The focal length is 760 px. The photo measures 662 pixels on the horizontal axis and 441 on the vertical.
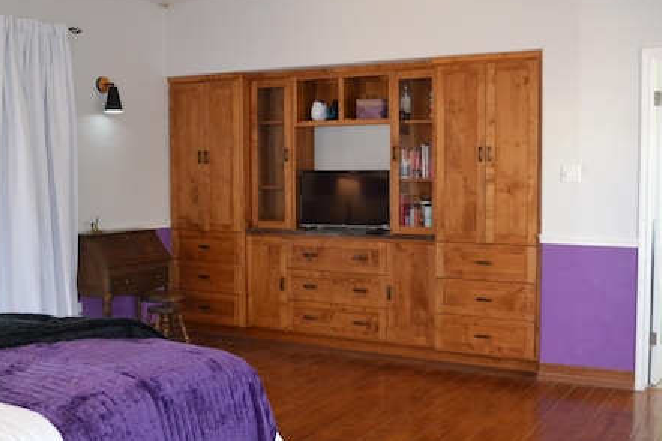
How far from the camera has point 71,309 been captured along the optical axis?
17.2ft

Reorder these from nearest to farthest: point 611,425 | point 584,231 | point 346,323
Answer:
point 611,425 < point 584,231 < point 346,323

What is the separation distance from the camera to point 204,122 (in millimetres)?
6213

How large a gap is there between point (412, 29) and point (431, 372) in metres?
2.36

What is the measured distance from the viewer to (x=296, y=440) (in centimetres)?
382

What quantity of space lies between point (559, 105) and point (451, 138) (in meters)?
0.74

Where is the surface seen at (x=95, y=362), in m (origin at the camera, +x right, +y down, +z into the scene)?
(-0.79, 0.48, 2.59)

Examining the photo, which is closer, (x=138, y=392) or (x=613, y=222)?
(x=138, y=392)

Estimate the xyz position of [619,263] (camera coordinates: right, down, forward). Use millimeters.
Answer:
(1778, 264, 4637)

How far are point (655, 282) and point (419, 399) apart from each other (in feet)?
5.36

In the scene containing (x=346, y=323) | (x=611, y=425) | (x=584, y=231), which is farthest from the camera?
(x=346, y=323)

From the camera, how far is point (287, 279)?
231 inches

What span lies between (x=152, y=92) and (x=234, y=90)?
0.73 m

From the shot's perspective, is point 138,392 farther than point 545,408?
No

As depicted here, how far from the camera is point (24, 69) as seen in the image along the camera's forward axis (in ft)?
16.7

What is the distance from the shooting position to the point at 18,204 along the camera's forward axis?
496 cm

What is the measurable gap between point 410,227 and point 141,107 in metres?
2.42

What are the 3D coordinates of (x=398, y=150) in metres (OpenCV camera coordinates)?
(0.48, -0.50, 5.42)

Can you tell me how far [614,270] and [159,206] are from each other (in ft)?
11.9

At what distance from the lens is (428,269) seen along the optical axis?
528 cm

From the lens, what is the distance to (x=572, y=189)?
15.6 feet

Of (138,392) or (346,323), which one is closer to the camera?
(138,392)

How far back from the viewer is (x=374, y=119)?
18.2ft
